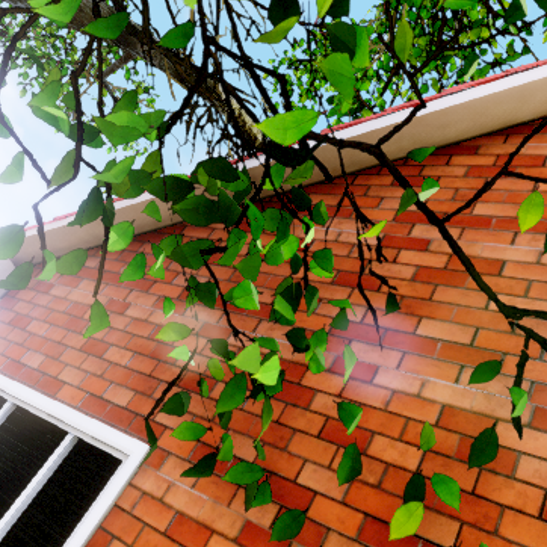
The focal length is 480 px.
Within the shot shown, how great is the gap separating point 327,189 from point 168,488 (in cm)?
250

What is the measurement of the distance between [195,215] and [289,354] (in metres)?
1.30

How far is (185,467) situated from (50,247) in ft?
9.22

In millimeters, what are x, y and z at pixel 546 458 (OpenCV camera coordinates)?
(1138, 776, 1930)

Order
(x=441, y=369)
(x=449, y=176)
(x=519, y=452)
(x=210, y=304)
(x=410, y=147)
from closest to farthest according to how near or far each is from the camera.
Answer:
(x=210, y=304)
(x=519, y=452)
(x=441, y=369)
(x=449, y=176)
(x=410, y=147)

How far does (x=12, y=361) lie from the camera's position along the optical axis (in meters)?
3.62

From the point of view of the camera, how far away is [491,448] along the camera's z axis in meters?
1.73

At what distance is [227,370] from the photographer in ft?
9.37

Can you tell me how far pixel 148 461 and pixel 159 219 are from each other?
4.40 ft

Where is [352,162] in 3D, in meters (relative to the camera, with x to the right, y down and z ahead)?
(0.60, -0.82, 3.86)

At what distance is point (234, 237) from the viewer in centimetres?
144

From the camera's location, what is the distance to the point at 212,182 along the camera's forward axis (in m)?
1.89

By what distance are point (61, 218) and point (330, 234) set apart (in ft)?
8.06

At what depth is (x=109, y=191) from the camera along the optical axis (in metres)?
1.73

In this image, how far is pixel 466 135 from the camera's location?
146 inches

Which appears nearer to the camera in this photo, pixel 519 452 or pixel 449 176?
pixel 519 452

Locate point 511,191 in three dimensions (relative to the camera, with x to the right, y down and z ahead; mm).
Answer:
(1509, -497, 3188)

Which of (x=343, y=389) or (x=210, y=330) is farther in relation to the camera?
(x=210, y=330)

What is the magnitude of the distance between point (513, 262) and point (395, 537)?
1807 millimetres

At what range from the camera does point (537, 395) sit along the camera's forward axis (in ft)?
7.03

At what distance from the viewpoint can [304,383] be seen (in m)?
2.61

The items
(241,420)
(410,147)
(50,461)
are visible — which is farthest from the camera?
(410,147)

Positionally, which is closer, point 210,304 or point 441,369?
point 210,304
